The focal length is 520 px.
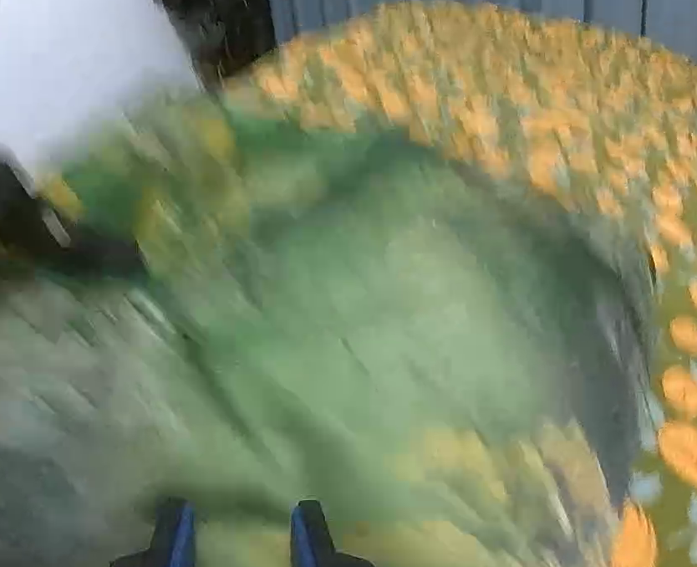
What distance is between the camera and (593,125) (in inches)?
24.66

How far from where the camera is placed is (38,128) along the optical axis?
1.730 metres

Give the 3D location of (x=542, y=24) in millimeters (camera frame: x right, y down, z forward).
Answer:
(603, -777, 1322)

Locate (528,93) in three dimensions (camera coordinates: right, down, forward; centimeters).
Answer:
(28.0, -29.2, 71.5)

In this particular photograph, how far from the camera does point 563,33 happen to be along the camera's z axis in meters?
1.222

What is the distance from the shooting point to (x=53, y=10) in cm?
163.8

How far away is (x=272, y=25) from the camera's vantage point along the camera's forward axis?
8.014 ft

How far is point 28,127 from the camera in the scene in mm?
1679

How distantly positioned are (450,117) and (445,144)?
0.090m

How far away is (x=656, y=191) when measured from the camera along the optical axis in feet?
1.577

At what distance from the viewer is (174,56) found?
2.340 m

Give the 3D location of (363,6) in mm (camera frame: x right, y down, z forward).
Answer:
(134, -1317, 2206)

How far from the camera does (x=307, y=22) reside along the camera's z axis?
2385mm
